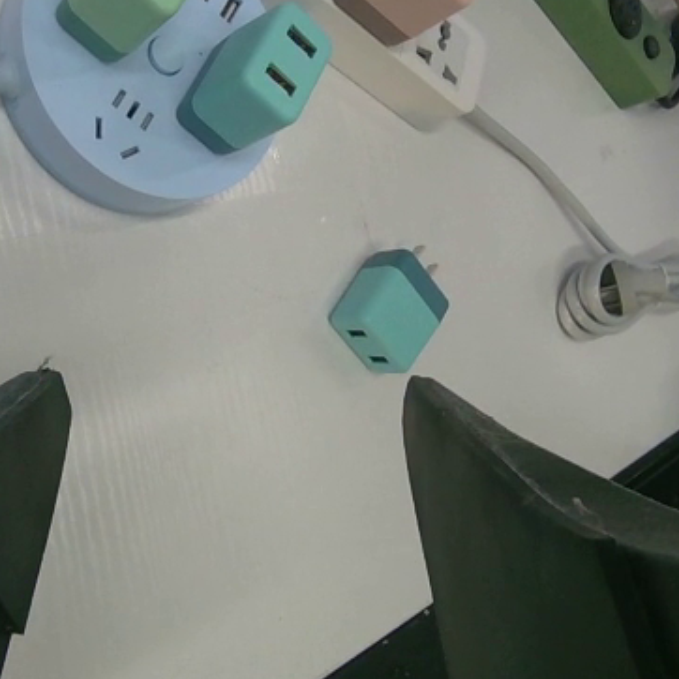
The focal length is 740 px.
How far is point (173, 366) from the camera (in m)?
0.293
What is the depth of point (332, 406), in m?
0.339
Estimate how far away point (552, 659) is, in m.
0.072
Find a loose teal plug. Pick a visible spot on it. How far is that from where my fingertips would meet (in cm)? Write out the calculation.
Where the fingertips would meet: pixel (235, 385), depth ≈ 15.0 cm
Loose teal plug: pixel (387, 312), depth ≈ 32.7 cm
Ahead = object depth − fingertip depth = 32.7 − 15.0 = 17.7 cm
Right of the fingertips ≈ 6.2 cm
Down from the fingertips ≈ -1.3 cm
Total distance = √(ahead² + right² + down²) = √(17.7² + 6.2² + (-1.3)²) = 18.8 cm
